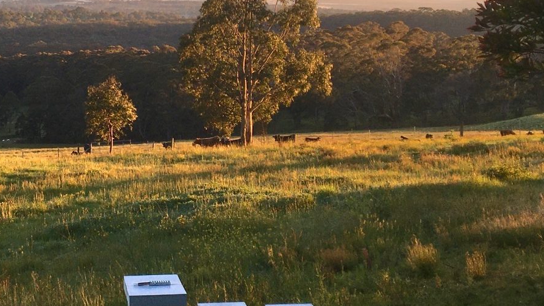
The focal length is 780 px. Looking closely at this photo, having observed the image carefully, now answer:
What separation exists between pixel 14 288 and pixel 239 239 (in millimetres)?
3777

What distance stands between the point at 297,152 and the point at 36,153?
800 inches

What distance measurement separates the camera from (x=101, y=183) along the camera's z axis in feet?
67.8

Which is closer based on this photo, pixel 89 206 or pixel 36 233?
pixel 36 233

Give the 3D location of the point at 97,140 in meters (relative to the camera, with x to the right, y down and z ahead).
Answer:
(-13.71, -0.98, 59.98)

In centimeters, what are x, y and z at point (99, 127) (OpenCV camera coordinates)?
(-1049, -154, 4654)

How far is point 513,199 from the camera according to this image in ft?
45.7

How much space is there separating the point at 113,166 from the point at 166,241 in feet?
45.8

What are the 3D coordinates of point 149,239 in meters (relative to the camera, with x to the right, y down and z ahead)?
(-1.98, 1.40, 12.49)

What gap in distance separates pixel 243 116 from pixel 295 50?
556cm

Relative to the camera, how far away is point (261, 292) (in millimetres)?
8802

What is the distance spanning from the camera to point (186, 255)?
36.1 feet

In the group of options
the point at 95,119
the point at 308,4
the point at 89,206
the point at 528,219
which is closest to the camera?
the point at 528,219

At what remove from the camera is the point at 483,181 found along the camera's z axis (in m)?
16.3

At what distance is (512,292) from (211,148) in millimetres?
24073

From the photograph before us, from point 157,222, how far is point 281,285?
17.0ft

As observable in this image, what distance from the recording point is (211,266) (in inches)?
406

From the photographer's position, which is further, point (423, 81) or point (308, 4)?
point (423, 81)

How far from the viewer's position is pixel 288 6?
122ft

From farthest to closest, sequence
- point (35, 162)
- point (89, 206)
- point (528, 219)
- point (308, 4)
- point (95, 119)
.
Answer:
point (95, 119) → point (308, 4) → point (35, 162) → point (89, 206) → point (528, 219)

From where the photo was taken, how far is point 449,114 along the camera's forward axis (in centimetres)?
7410

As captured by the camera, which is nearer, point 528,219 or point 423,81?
point 528,219

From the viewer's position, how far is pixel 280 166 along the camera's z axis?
23.6 m
